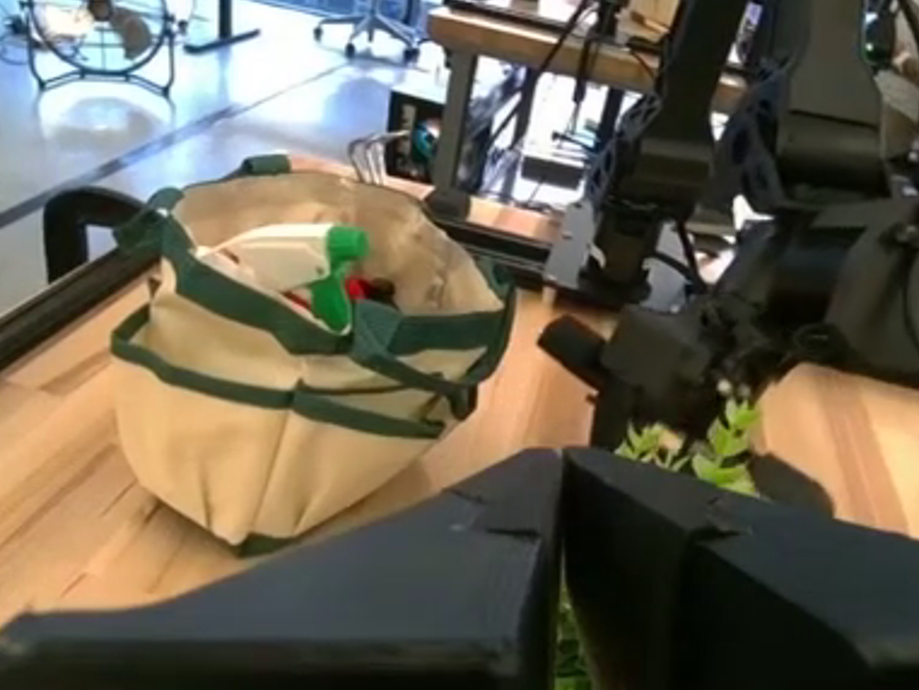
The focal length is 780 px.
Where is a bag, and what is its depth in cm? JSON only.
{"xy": [278, 413], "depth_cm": 35.4}
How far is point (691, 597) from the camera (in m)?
0.06
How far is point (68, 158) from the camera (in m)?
2.96
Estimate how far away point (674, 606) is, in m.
0.07
